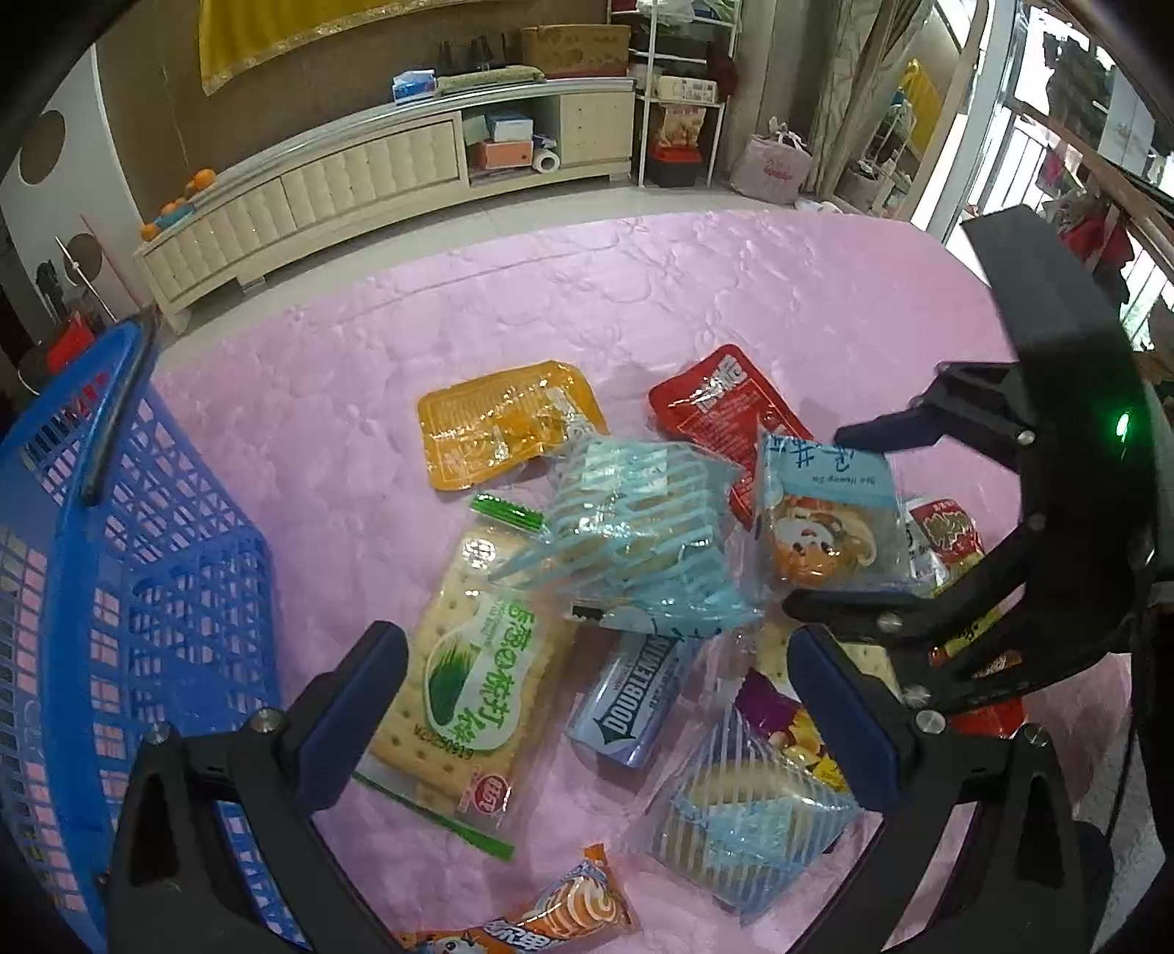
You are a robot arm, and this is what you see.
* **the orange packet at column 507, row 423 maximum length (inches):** 3.5
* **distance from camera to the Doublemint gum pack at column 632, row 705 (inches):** 5.5
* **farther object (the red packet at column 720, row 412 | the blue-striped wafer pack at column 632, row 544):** red packet
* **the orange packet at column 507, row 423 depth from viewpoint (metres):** 0.214
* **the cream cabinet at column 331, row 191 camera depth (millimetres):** 927
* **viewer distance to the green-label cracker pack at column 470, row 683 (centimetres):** 14.5
